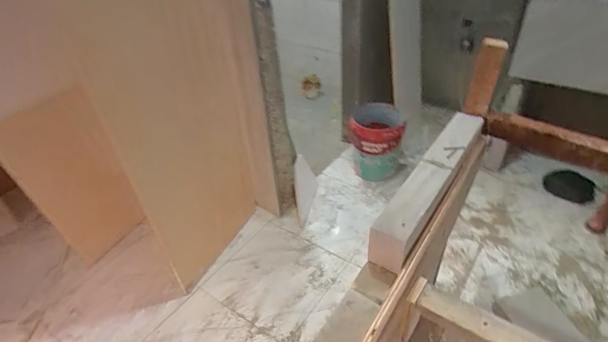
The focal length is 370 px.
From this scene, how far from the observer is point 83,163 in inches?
65.92

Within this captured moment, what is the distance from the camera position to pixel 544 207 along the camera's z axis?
183.5 centimetres

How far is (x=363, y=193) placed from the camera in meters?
1.987

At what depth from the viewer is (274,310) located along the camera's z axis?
151.2cm

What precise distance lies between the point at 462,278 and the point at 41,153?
1891 millimetres

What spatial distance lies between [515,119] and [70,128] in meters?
1.644

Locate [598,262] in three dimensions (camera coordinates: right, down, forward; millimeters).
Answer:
(1311, 408, 1599)

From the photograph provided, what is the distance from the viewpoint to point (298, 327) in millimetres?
1459

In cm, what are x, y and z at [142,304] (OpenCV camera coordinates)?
(-66.8, 55.8, 155.1)

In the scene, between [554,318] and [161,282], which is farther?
[161,282]

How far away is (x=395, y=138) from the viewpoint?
6.085 feet

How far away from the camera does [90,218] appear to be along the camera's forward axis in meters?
1.773

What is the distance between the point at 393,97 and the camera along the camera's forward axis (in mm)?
2631

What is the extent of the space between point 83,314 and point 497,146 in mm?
2188

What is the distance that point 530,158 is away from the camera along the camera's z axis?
1.974m

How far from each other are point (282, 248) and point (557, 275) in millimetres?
1226

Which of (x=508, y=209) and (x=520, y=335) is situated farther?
(x=508, y=209)

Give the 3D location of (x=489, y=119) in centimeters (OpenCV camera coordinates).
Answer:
(50.2, -13.9, 100.1)

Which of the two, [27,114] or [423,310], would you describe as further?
[27,114]

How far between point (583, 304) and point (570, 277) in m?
0.125

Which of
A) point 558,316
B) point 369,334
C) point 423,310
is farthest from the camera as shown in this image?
point 558,316

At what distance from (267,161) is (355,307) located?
4.125 feet

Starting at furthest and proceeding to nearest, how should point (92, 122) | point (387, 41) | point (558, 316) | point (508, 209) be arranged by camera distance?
point (387, 41), point (508, 209), point (92, 122), point (558, 316)
